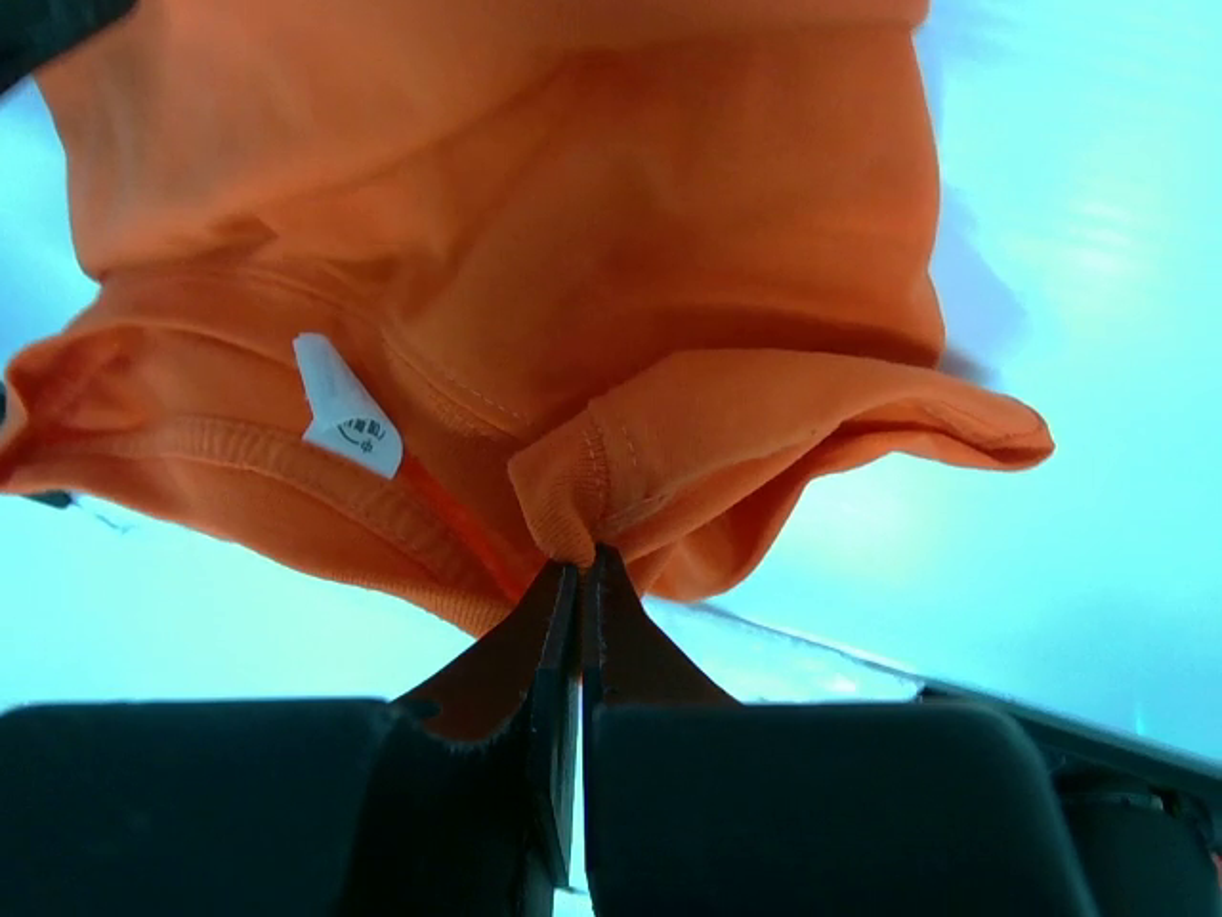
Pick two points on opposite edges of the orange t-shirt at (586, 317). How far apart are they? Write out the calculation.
Real size ≈ 22.8 cm
Opposite edges: (79, 317), (940, 317)
Size in pixels = 940 - 79 = 861 px
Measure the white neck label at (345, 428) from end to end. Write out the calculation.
Real size ≈ 3.6 cm
Opposite edges: (298, 366), (382, 476)
Size in pixels = sqrt((382 - 298)^2 + (476 - 366)^2) = 138 px
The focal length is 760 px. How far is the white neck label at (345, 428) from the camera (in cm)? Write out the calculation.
Distance = focal length * real size / size in pixels = 760 * 3.6 / 138 = 19.8 cm
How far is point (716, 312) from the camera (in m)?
0.173
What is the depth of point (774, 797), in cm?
3.1
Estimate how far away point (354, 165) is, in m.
0.172
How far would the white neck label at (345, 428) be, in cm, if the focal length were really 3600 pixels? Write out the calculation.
Distance = focal length * real size / size in pixels = 3600 * 3.6 / 138 = 93.9 cm
